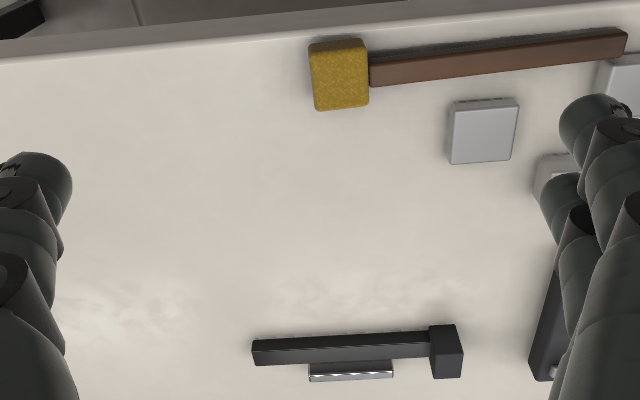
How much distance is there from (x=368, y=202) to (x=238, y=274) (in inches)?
6.12

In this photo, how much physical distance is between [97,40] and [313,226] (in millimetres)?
234

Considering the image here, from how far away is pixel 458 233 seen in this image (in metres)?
0.437

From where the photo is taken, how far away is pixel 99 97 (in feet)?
1.168

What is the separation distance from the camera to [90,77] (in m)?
0.347

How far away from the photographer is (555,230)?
0.394 ft

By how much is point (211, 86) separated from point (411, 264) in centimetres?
25.5

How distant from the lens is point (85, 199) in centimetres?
41.3

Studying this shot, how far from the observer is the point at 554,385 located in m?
0.080

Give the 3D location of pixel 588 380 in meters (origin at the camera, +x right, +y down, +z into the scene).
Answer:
(0.029, 0.020, 0.050)

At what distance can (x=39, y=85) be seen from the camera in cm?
35.0

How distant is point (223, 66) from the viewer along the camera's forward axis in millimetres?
342

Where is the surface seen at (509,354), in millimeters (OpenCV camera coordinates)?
(225, 183, 547)

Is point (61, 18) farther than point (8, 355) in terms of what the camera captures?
Yes

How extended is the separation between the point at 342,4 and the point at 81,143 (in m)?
0.802

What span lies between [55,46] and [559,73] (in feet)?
1.253

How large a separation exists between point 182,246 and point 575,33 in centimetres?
37.3

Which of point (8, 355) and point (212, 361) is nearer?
point (8, 355)

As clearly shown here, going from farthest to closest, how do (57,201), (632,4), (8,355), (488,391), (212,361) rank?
(488,391)
(212,361)
(632,4)
(57,201)
(8,355)

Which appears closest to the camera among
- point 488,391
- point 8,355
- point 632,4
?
point 8,355

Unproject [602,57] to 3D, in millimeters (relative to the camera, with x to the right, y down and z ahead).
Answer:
(198, -100, 323)

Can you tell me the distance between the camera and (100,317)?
0.508m

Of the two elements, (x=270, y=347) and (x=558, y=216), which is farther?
(x=270, y=347)
